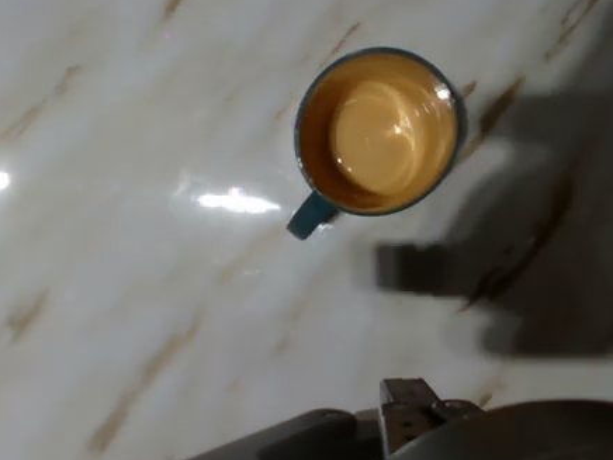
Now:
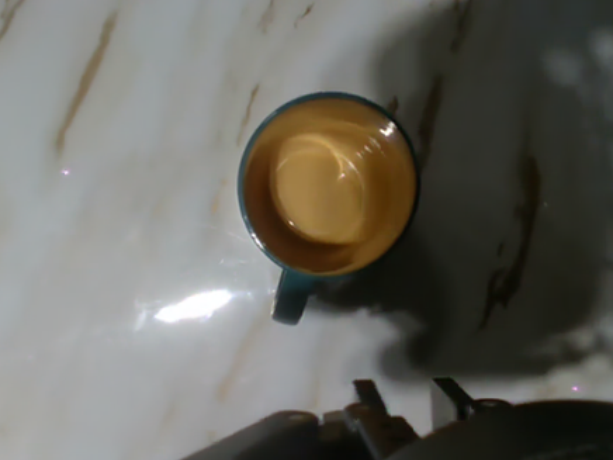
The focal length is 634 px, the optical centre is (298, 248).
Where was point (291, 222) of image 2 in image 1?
[338, 157]
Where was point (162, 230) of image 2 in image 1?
[226, 119]
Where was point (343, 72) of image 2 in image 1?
[438, 42]
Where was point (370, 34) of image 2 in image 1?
[474, 16]
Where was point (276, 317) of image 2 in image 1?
[290, 228]
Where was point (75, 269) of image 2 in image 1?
[142, 124]
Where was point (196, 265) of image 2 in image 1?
[243, 160]
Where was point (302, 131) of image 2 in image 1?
[378, 79]
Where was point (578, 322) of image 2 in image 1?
[549, 340]
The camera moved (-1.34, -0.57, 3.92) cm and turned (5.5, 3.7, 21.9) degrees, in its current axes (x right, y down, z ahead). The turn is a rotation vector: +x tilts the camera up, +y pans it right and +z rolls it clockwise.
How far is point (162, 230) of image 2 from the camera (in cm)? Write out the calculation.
Same point in image 1: (226, 119)
Lens distortion: small
Without the rotation = (226, 119) rotated by (-5.5, -3.7, -21.9) degrees = (155, 222)
Disparity in y = 222 - 230 = -8 px, too small to triangulate
Estimated depth ≈ 38.0 cm
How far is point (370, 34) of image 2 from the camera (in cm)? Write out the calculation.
Same point in image 1: (474, 16)
Lens distortion: small
Without the rotation = (474, 16) rotated by (-5.5, -3.7, -21.9) degrees = (343, 45)
Disparity in x = 343 - 370 = -27 px
Pixels from centre = 343 - 298 = 45 px
Depth = (focal length × move right - pixels from centre × move ahead) / disparity = (634 × (-1.34) - 45 × 3.92) / (-27) = (-849.56 - 176.4) / (-27) = -1025.96 / (-27) = 38.0 cm
